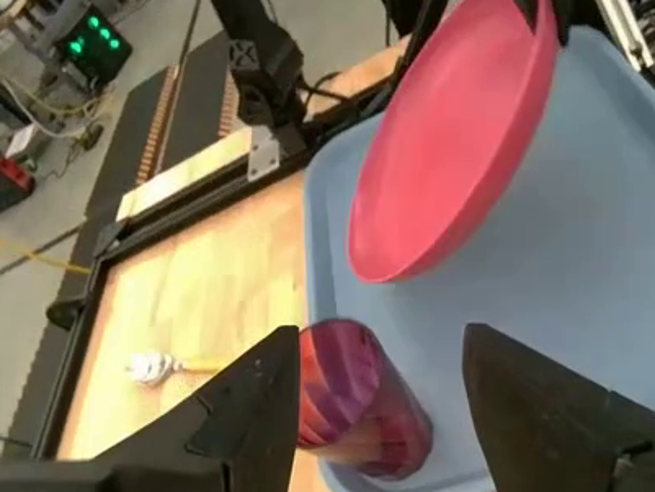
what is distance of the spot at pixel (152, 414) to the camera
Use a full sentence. In camera coordinates, the spot at pixel (152, 414) has a depth of 57.2 centimeters.
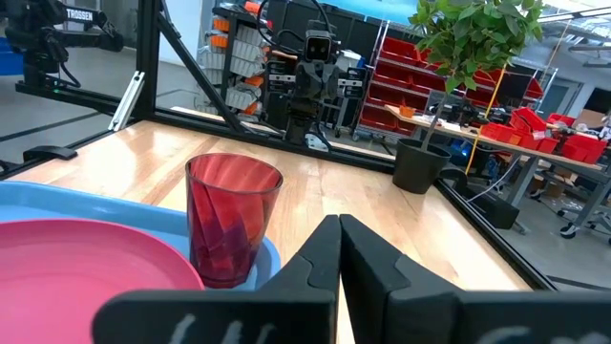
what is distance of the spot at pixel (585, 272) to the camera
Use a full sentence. In camera coordinates, the spot at pixel (585, 272) has a depth of 229.1 centimeters.
